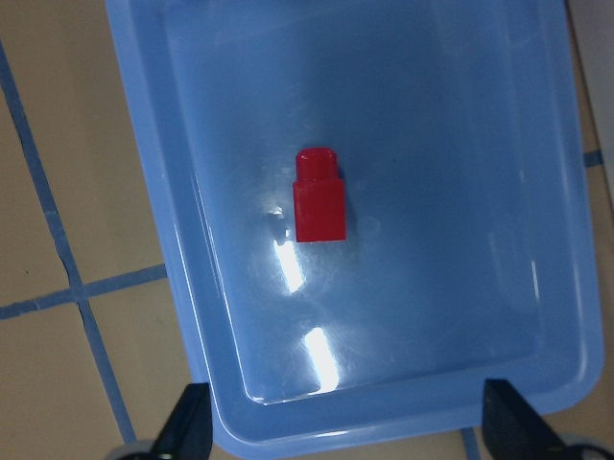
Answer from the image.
**Question:** sideways + vertical offset from gripper axis to the red block
Measure in cm.
**Answer:** left 0.8 cm and up 7.2 cm

**Question:** How far should the hand move laterally to line up with the blue tray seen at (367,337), in cm?
**Answer:** right 2.7 cm

**Question:** With 7 cm more along my pointing direction, would I still be short of the blue tray?
**Answer:** yes

**Question:** How far ahead along the tool axis is the red block from the TCP, in cm?
**Answer:** 11.8 cm

